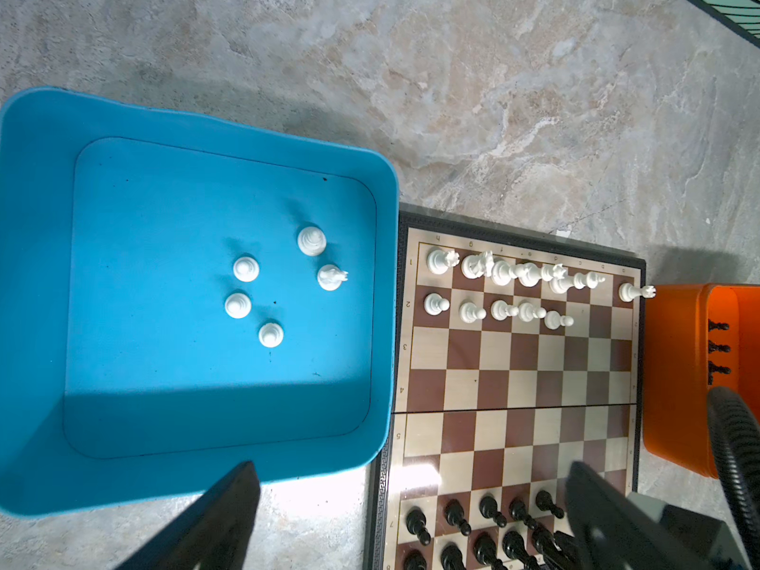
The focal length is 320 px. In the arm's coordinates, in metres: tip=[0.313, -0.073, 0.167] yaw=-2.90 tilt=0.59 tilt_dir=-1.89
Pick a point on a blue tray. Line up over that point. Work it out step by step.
Blue tray: pixel (137, 390)
Where the gripper would land: (337, 372)
Gap right in the picture ≈ -0.122 m
Gap up in the picture ≈ -0.001 m
Picture right, in the arm's axes = (cos(yaw), sin(yaw)) = (cos(-2.90), sin(-2.90)) = (-0.971, -0.239)
Picture up, in the arm's axes = (-sin(yaw), cos(yaw)) = (0.239, -0.971)
Move = gap right * picture right + gap up * picture up = -0.122 * (-0.971, -0.239) + (-0.001) * (0.239, -0.971) = (0.118, 0.030) m
Goal = tip + move = (0.313, -0.073) + (0.118, 0.030) = (0.431, -0.043) m
Length of the move = sqrt(0.118^2 + 0.030^2) = 0.122 m
Lined up before the move (within 0.02 m)? 0.122 >= 0.02, so no
